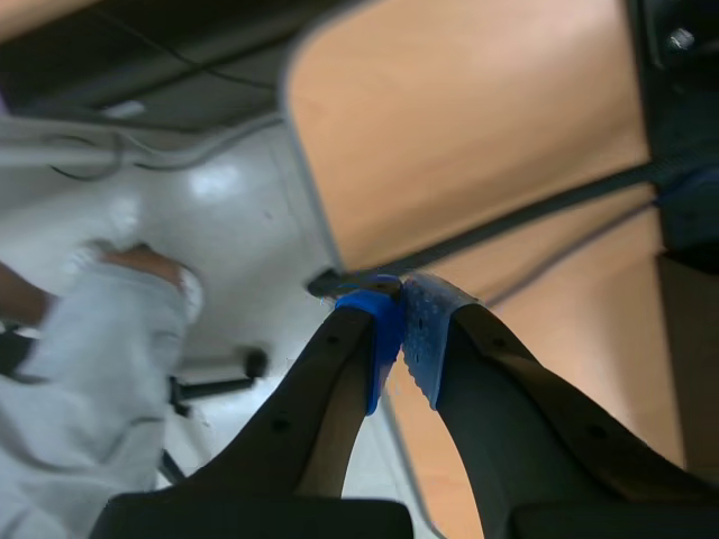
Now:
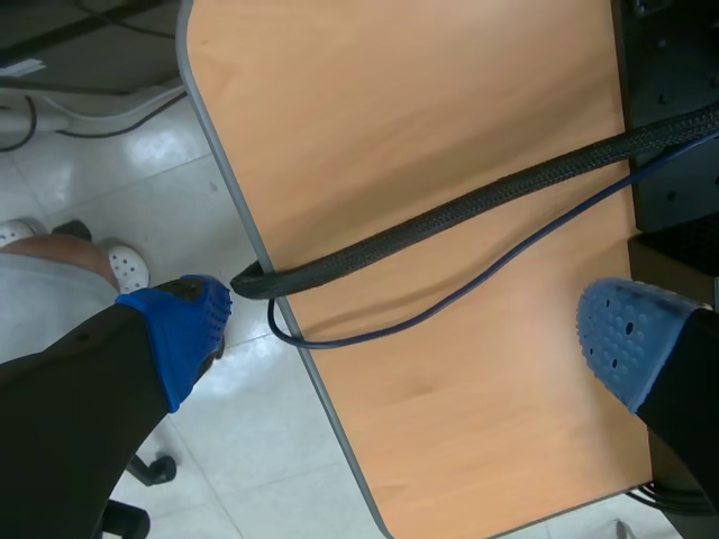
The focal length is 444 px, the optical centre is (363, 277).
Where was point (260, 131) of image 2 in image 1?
[342, 158]
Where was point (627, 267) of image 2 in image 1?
[653, 279]
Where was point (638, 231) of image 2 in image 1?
[664, 248]
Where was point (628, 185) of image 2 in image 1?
[653, 209]
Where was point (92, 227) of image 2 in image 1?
[156, 249]
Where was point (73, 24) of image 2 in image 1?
[176, 74]
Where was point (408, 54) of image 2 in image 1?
[465, 98]
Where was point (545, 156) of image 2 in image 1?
[578, 182]
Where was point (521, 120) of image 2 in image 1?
[558, 152]
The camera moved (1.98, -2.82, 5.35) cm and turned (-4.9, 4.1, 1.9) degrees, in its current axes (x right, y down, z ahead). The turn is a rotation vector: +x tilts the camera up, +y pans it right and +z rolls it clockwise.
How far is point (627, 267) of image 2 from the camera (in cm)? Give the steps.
In image 1: (653, 279)
Lens distortion: small
Without the rotation = (653, 279) rotated by (4.9, -4.1, -1.9) degrees = (610, 233)
Shift in y = 233 − 267 = -34 px
Pixels from centre = 233 − 277 = -44 px
Depth = (focal length × move down − pixels from centre × move ahead) / shift = (444 × (-2.82) − (-44) × 5.35) / (-34) = (-1252.08 − (-235.4)) / (-34) = -1016.68 / (-34) = 29.9 cm
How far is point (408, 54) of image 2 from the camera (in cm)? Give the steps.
In image 1: (465, 98)
Lens distortion: small
Without the rotation = (465, 98) rotated by (4.9, -4.1, -1.9) degrees = (429, 52)
Shift in x = 429 − 408 = 21 px
Pixels from centre = 429 − 363 = 66 px
Depth = (focal length × move right − pixels from centre × move ahead) / shift = (444 × 1.98 − 66 × 5.35) / 21 = (879.12 − 353.1) / 21 = 526.02 / 21 = 25.0 cm
